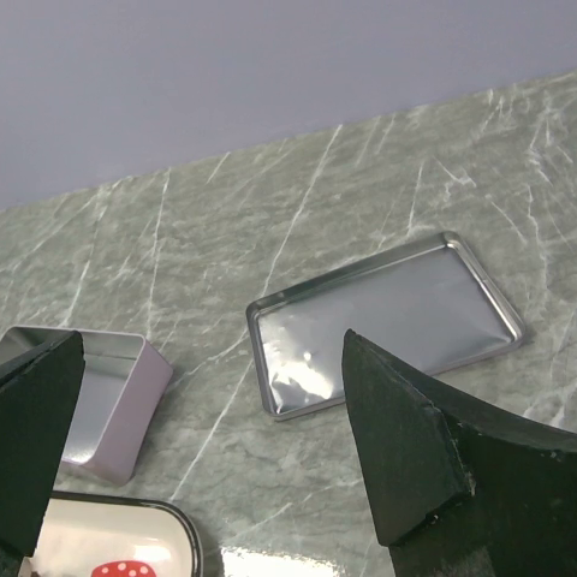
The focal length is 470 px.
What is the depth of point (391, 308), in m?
0.383
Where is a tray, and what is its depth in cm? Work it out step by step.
Pixel: (422, 297)
Edge pixels: (255, 361), (495, 285)
Size in pixels = √((495 − 255)² + (361 − 285)²) = 252 px
Actual size ≈ 19.6 cm
Depth = focal length × actual size / size in pixels = 470 × 19.6 / 252 = 36.6 cm
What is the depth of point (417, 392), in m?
0.093
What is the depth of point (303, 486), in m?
0.322
